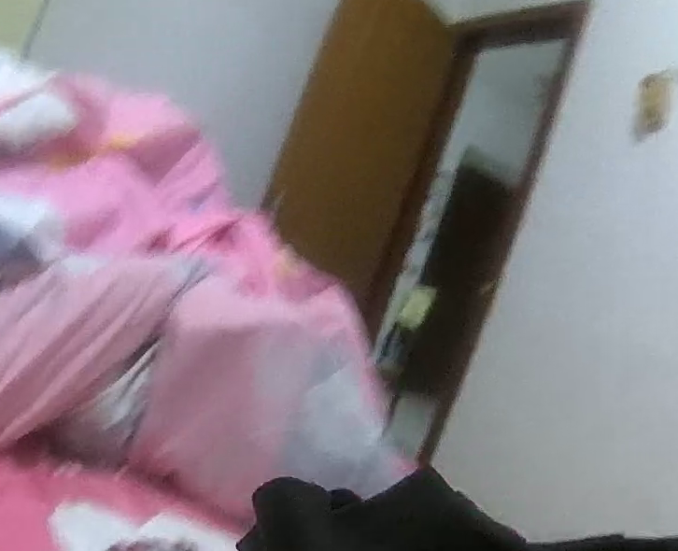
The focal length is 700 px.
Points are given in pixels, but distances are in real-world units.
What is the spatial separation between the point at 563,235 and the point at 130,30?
174.4cm

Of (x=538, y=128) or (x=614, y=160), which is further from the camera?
(x=538, y=128)

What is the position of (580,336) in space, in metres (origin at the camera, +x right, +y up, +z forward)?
(0.717, -0.162, 1.985)

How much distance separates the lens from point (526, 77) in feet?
9.04

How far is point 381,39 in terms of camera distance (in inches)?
105.67

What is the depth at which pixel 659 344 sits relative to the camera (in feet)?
5.65

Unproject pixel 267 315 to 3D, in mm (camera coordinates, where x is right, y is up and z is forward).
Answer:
(-76, -42, 740)

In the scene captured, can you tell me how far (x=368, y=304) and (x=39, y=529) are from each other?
262.2 centimetres

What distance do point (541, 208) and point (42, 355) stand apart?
1.95 metres

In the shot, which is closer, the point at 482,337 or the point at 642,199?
the point at 642,199

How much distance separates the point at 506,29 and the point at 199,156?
1951 mm

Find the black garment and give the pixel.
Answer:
(424, 537)

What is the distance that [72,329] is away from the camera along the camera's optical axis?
26.12 inches

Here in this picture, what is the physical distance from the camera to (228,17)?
2.67 meters

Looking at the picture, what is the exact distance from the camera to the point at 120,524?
0.61 m

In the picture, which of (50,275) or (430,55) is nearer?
(50,275)

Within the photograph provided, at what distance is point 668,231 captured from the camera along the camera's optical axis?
1802mm

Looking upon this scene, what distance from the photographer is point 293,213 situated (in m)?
2.60
